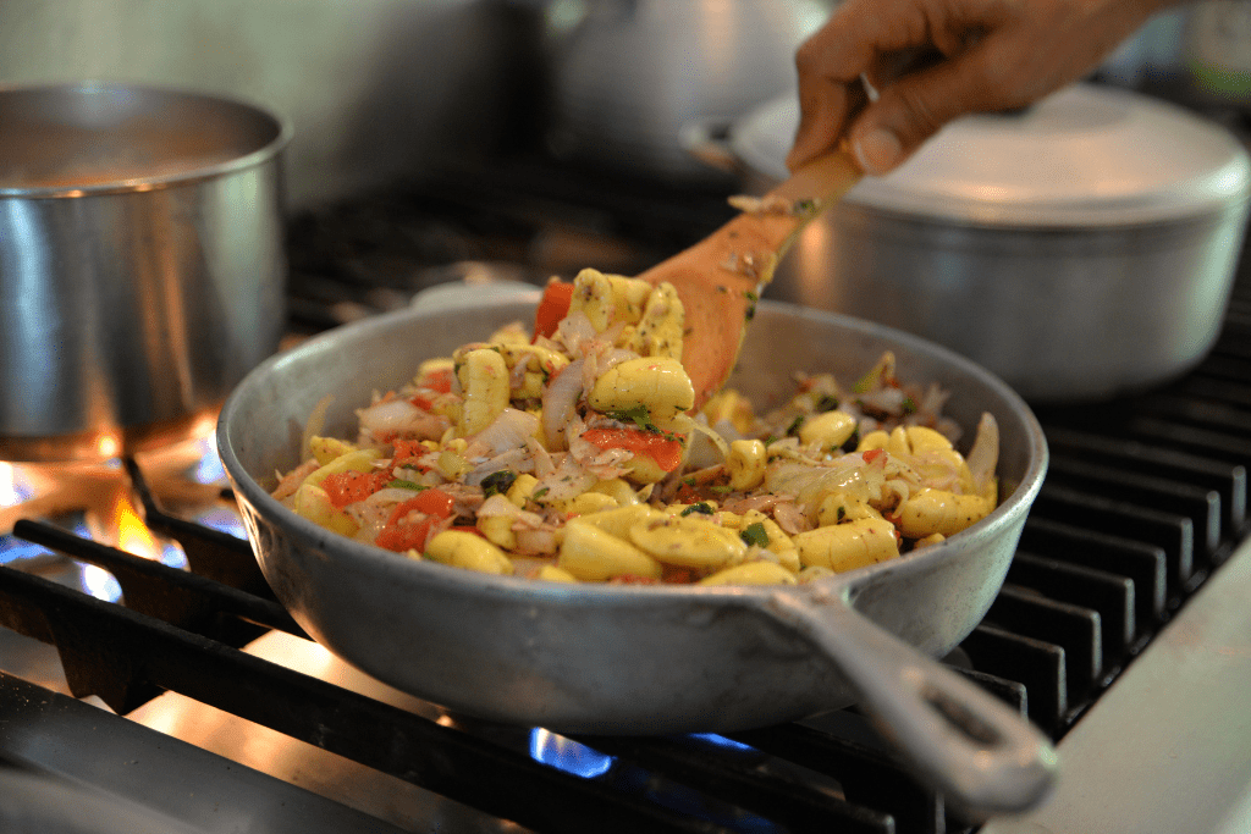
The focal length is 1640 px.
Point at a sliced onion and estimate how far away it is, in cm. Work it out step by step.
Pixel: (562, 402)
Endpoints: (550, 443), (576, 359)
Size in the image = sqrt((576 - 550)^2 + (443 - 359)^2) = 88 px
True size ≈ 3.1 cm
Distance = focal length * true size / size in the image = 1640 * 3.1 / 88 = 57.8 cm
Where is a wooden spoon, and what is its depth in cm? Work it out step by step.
Pixel: (743, 265)
Endpoints: (683, 365), (841, 148)
Size in the image = sqrt((841 - 683)^2 + (365 - 148)^2) = 268 px
True size ≈ 10.7 cm
Distance = focal length * true size / size in the image = 1640 * 10.7 / 268 = 65.5 cm
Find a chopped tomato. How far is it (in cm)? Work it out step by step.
Pixel: (639, 445)
Endpoints: (583, 431), (681, 454)
Size in the image = sqrt((681 - 583)^2 + (454 - 431)^2) = 101 px
True size ≈ 3.5 cm
Distance = focal length * true size / size in the image = 1640 * 3.5 / 101 = 56.8 cm
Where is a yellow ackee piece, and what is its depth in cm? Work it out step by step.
Pixel: (688, 541)
Endpoints: (629, 534), (745, 550)
Size in the image = sqrt((745 - 629)^2 + (550 - 534)^2) = 117 px
True size ≈ 3.6 cm
Distance = focal length * true size / size in the image = 1640 * 3.6 / 117 = 50.5 cm
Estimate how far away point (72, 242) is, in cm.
62.3
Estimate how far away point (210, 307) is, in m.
0.673
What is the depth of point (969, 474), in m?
0.601
